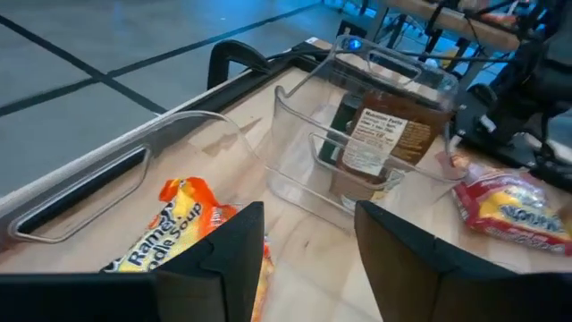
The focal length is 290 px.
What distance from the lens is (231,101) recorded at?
1.341 feet

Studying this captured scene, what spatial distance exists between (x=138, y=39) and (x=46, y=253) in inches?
108.30

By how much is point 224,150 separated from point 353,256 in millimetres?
182

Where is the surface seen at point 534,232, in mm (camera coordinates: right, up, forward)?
(278, -77, 323)

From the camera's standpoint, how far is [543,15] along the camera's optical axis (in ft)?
1.390

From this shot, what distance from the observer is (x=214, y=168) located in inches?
12.35

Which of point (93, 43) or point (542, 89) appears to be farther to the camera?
point (93, 43)

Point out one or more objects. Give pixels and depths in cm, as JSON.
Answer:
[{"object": "dark jar", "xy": [384, 139], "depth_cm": 26.4}, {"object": "pack", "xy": [183, 227], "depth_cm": 18.9}]

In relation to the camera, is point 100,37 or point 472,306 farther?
point 100,37

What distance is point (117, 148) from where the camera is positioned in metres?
0.285

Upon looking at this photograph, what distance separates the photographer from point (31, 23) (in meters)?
2.223

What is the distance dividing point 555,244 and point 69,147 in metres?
1.781

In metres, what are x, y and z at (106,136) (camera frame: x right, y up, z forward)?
(-0.967, 0.146, 1.534)

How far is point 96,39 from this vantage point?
2.290 meters

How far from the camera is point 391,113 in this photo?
0.816 feet

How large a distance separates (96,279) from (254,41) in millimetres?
3249

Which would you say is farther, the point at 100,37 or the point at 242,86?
the point at 100,37

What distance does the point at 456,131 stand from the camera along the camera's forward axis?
1.507 ft
